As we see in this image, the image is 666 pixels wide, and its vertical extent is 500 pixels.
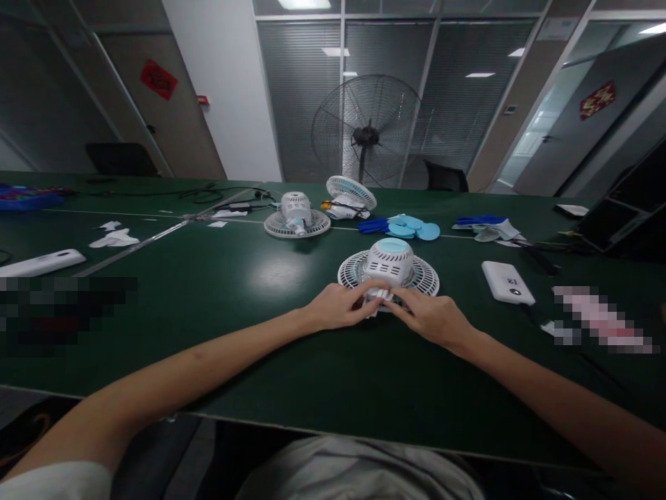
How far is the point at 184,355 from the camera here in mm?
297

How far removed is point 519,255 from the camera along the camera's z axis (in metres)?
0.61

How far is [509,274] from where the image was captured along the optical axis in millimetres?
487

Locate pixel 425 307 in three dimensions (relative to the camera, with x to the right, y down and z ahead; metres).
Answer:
(0.141, 0.116, 0.327)

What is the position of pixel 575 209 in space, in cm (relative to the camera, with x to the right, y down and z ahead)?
(113.4, -24.9, 93.0)

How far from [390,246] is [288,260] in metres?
0.41

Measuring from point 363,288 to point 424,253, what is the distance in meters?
0.35

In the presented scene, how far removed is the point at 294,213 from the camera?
0.63 meters

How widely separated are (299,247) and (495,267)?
52.3 centimetres

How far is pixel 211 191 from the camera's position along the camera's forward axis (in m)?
1.11

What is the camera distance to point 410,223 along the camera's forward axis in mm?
721

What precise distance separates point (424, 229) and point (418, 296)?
0.43 meters

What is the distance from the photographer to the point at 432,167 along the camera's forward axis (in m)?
1.53

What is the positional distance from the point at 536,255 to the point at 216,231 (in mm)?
1016

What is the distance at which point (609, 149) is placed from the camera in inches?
99.15

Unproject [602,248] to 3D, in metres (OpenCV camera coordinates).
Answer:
(0.861, -0.004, 0.640)

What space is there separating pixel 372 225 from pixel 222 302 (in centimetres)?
62.9

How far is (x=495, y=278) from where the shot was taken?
0.48m
